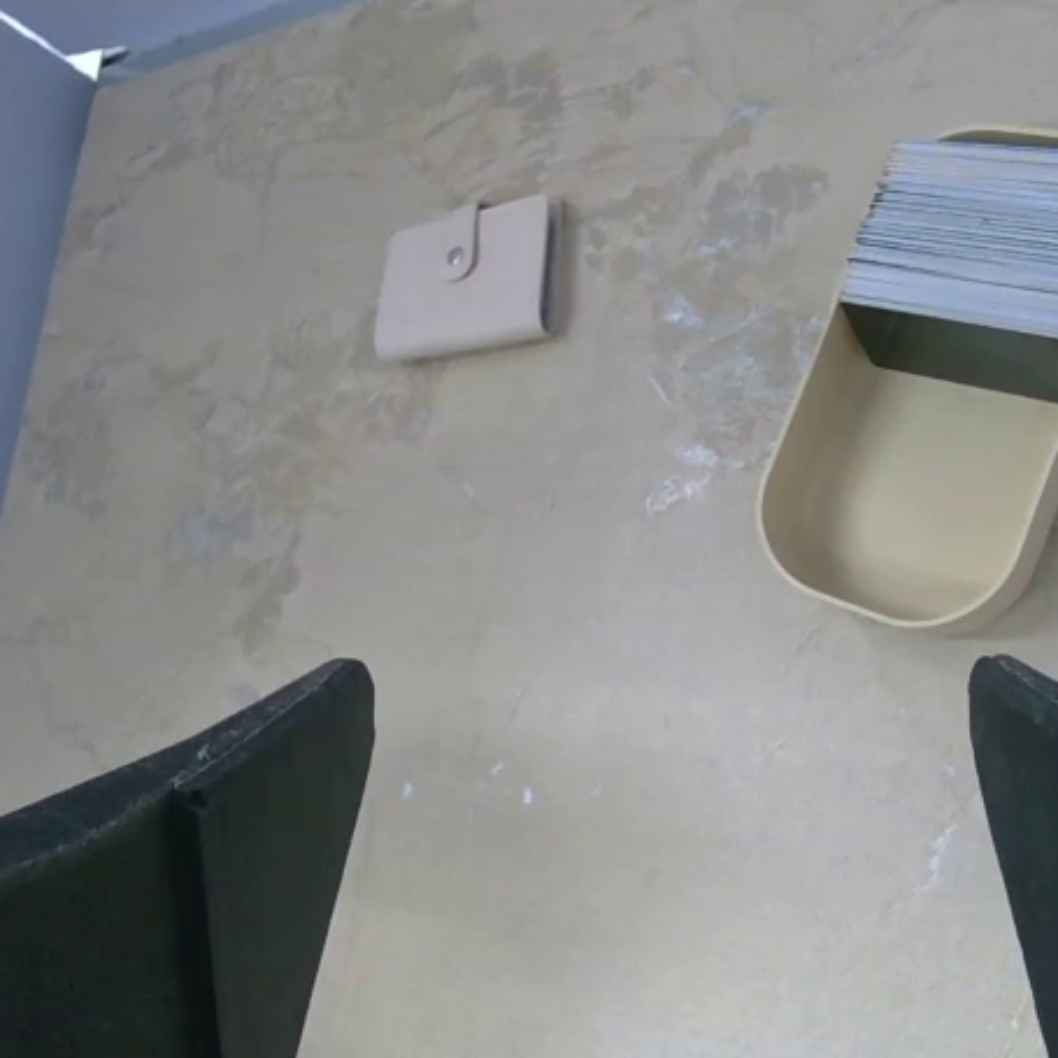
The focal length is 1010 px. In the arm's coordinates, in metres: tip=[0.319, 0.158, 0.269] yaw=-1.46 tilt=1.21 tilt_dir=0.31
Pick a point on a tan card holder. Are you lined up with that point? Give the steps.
Tan card holder: at (466, 289)
Spot straight below the gripper: (1002, 779)
Gap right in the picture ~ -0.240 m
Gap up in the picture ~ 0.252 m
Picture right, in the arm's axes = (cos(yaw), sin(yaw)) = (cos(-1.46), sin(-1.46)) = (0.111, -0.994)
Picture up, in the arm's axes = (-sin(yaw), cos(yaw)) = (0.994, 0.111)
Move = gap right * picture right + gap up * picture up = -0.240 * (0.111, -0.994) + 0.252 * (0.994, 0.111) = (0.224, 0.267) m
Target = tip + move = (0.319, 0.158) + (0.224, 0.267) = (0.543, 0.425) m
Distance to move = sqrt(0.224**2 + 0.267**2) = 0.349 m
Lined up (within 0.02 m)? 0.349 >= 0.02, so no
